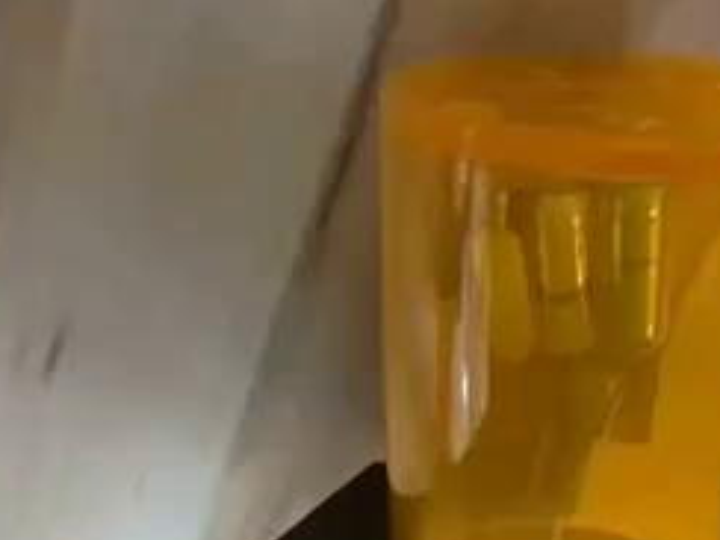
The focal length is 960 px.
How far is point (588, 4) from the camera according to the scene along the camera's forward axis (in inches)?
3.75

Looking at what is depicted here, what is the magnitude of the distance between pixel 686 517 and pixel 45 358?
7.6 centimetres

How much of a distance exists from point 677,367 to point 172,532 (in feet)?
0.26

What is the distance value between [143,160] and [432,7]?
0.03 metres

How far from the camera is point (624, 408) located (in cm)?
7.4

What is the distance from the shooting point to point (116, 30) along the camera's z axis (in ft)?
0.33

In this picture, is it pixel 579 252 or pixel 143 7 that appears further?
pixel 143 7

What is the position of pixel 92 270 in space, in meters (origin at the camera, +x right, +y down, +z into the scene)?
(-0.029, 0.000, 0.112)

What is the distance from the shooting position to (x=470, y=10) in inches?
3.80

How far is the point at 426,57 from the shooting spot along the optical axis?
0.324 ft

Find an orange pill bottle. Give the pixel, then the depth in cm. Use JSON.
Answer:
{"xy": [603, 455], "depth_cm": 7.5}

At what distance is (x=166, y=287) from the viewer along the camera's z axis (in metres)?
0.11

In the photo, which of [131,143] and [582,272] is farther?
[131,143]

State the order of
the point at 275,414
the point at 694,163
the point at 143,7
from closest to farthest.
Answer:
the point at 694,163 < the point at 143,7 < the point at 275,414

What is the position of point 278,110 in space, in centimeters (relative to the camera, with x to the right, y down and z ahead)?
(-0.8, -1.6, 10.2)

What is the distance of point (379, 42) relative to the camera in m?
0.10

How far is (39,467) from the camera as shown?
0.12 metres

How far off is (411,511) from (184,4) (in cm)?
5.3
